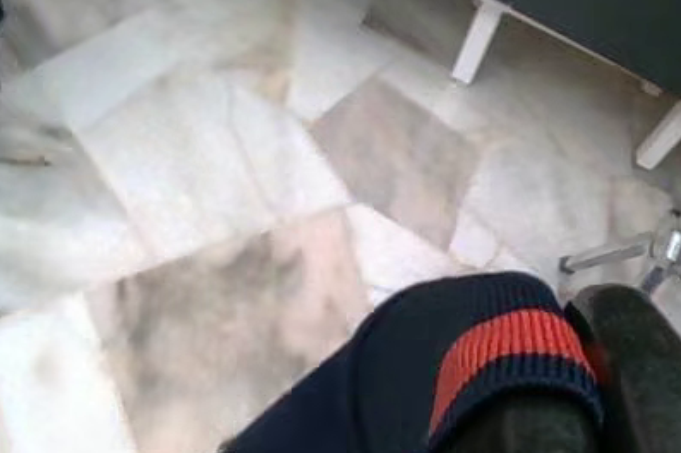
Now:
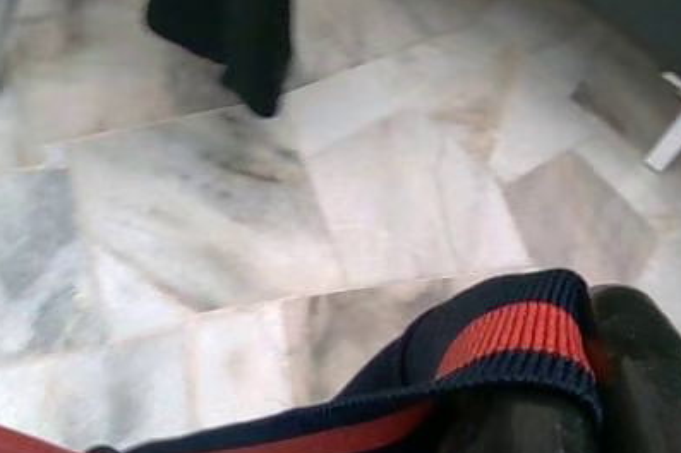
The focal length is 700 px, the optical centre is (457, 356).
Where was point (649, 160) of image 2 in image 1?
[454, 74]
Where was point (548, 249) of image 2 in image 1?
[367, 182]
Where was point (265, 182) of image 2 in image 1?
[34, 168]
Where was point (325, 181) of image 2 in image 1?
[105, 154]
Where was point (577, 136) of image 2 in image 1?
[377, 62]
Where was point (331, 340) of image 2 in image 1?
[150, 322]
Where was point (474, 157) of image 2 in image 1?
[270, 100]
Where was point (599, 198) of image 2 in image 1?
[411, 121]
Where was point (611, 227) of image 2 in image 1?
[429, 148]
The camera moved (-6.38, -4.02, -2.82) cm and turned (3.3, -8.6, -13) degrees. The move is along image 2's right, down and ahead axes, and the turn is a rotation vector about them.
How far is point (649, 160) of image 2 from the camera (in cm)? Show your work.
In image 1: (454, 74)
Lens distortion: small
Corrected for the turn = (454, 74) rotated by (-3.3, 8.6, 13) degrees = (617, 134)
Parallax in x = 617 − 649 = -32 px
Pixels from centre = 617 − 457 = 160 px
Depth = (focal length × move right − pixels from centre × move ahead) / parallax = (700 × (-6.38) − 160 × (-2.82)) / (-32) = (-4466 − (-451.2)) / (-32) = -4014.8 / (-32) = 125.5 cm
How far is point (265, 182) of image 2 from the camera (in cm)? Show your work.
In image 1: (34, 168)
Lens distortion: small
Corrected for the turn = (34, 168) rotated by (-3.3, 8.6, 13) degrees = (214, 151)
Parallax in x = 214 − 265 = -51 px
Pixels from centre = 214 − 457 = -243 px
Depth = (focal length × move right − pixels from centre × move ahead) / parallax = (700 × (-6.38) − (-243) × (-2.82)) / (-51) = (-4466 − 685.26) / (-51) = -5151.26 / (-51) = 101.0 cm
